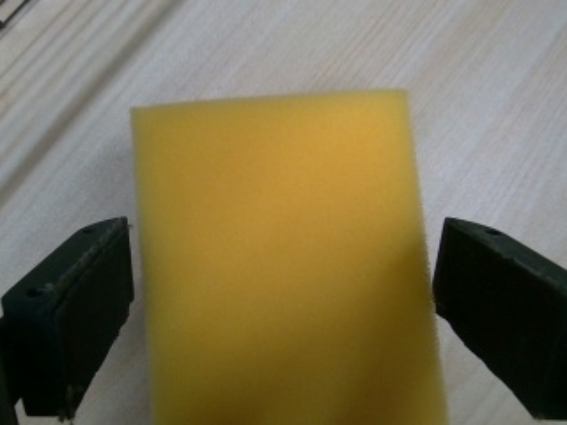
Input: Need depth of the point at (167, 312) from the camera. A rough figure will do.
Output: around 0.08 m
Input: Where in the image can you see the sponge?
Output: (282, 266)
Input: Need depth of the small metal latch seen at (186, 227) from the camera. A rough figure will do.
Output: not found
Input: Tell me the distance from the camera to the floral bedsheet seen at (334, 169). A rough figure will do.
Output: no floral bedsheet in this image
